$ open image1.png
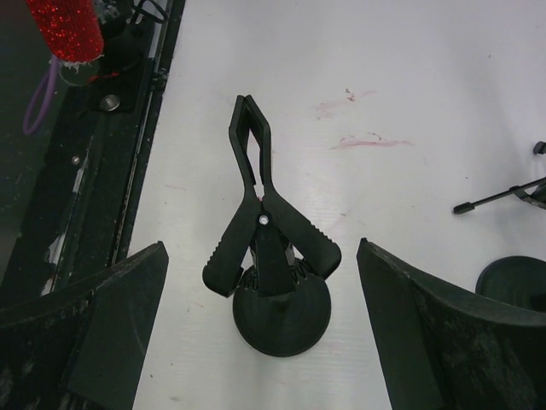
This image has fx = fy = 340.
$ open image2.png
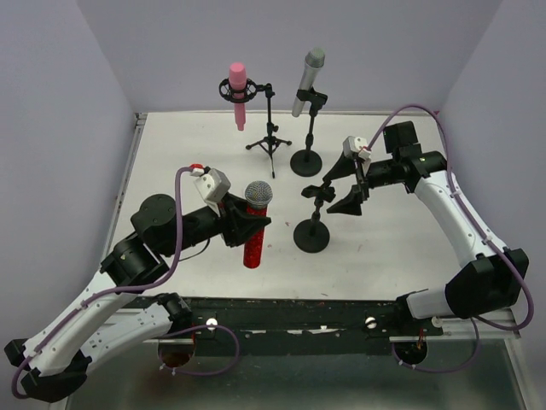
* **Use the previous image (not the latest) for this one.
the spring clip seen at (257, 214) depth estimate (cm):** 13
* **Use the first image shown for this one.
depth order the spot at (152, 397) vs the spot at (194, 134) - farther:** spot at (194, 134)
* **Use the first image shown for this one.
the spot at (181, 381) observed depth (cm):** 35
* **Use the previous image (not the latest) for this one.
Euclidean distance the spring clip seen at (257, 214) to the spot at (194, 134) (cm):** 38
